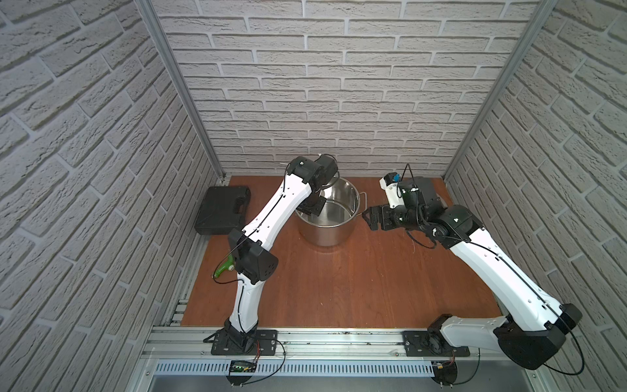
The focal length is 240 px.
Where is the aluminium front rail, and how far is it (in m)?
(294, 344), 0.770 m
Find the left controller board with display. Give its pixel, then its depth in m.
(235, 365), 0.735 m
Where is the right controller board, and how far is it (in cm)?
(445, 372), 71.1 cm
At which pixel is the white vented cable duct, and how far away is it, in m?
(160, 368), 0.711 m
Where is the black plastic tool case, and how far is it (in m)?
(223, 211), 1.012 m
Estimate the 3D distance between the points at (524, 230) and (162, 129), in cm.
126.5
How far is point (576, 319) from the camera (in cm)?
39.1
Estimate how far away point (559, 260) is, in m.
0.670
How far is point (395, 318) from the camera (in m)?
0.808
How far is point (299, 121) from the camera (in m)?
1.034
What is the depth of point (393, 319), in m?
0.806
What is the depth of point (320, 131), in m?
1.073
